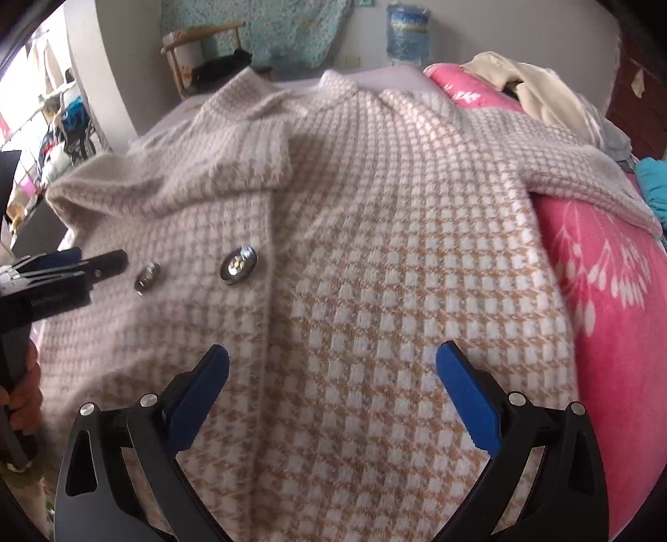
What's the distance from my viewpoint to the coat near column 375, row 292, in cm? ~13.4cm.
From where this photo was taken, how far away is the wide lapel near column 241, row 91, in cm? ~30.9cm.
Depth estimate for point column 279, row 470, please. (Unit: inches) ~3.6in.
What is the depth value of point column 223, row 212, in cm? ~17.5cm.
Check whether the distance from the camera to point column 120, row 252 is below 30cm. Yes.
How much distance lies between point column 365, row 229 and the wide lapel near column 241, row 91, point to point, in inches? ~13.3in.
